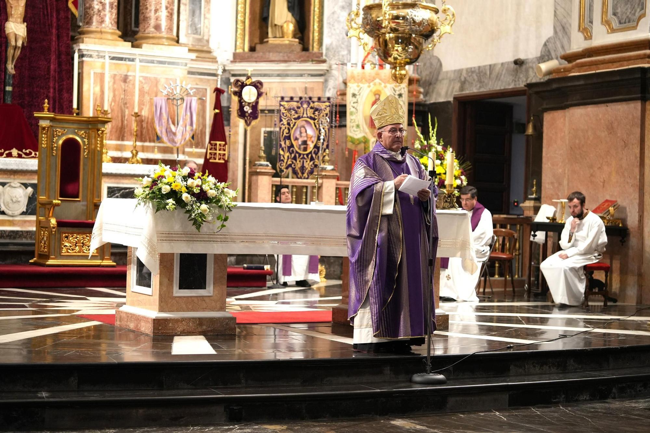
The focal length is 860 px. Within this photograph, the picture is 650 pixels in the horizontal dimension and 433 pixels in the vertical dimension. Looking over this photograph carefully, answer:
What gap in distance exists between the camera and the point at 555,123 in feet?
39.1

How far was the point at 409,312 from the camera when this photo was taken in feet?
19.4

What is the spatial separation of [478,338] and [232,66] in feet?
30.6

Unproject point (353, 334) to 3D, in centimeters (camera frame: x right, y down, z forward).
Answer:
(22, 93, 675)

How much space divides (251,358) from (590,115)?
6940mm

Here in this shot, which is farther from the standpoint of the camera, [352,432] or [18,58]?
[18,58]

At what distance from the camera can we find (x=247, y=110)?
43.5 feet

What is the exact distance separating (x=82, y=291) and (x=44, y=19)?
6084 mm

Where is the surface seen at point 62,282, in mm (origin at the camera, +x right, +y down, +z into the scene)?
(-3055, 767, 9953)

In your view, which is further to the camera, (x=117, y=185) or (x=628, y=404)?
(x=117, y=185)

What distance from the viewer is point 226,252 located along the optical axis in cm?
646

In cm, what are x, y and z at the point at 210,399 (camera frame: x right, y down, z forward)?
(-66, 105, 493)

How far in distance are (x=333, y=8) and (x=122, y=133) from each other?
4.14 m

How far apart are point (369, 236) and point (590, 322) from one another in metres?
3.25

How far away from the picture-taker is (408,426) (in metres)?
5.04

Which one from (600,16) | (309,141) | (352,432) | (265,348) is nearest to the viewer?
(352,432)

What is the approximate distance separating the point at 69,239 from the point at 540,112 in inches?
276

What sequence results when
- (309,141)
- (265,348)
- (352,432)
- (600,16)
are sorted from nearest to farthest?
(352,432), (265,348), (600,16), (309,141)

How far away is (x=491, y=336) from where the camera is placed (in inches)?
272

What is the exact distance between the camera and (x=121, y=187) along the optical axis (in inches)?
472

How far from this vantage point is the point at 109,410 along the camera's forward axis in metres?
4.79

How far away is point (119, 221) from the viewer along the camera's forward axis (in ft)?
22.6

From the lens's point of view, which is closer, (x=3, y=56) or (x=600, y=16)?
(x=600, y=16)
